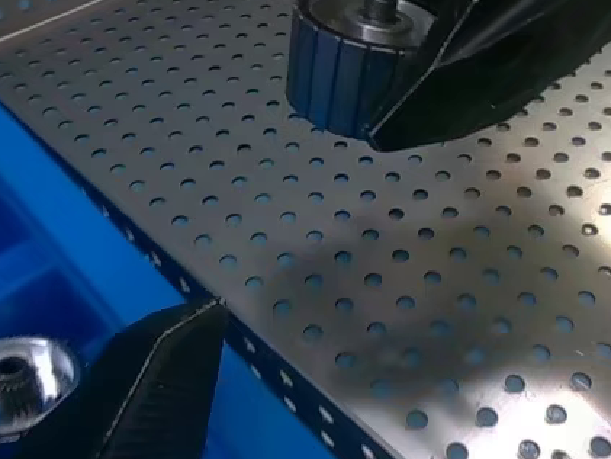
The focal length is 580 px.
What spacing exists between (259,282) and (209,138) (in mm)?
89

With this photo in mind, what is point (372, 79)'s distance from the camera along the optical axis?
11.6cm

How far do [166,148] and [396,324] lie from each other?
0.466 feet

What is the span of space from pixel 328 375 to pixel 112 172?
0.146 metres

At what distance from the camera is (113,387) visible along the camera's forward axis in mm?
70

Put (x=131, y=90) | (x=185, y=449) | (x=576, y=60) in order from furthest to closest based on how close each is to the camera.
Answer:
1. (x=131, y=90)
2. (x=576, y=60)
3. (x=185, y=449)

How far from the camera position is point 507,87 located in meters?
0.105

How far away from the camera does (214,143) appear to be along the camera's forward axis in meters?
0.276

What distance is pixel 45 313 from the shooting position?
0.553 feet

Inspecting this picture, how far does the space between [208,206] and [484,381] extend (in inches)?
5.27

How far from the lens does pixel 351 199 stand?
24.5 centimetres

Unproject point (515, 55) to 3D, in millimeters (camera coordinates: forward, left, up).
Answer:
(100, -37, 31)

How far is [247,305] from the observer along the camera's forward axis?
213 millimetres

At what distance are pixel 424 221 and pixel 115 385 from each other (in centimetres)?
17.9

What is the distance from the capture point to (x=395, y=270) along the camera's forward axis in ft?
0.713

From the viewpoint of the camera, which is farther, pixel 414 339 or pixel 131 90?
pixel 131 90

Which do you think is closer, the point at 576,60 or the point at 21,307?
the point at 576,60

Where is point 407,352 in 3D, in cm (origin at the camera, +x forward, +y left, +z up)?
(19.3, -3.5, -4.2)

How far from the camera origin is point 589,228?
22.6 cm

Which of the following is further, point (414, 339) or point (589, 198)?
point (589, 198)

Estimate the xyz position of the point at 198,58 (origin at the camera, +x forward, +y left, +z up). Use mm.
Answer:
(327, 58, 93)

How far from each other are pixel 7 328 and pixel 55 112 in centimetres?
17.1

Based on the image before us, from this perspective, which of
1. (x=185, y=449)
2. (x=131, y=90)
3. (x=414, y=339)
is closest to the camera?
(x=185, y=449)
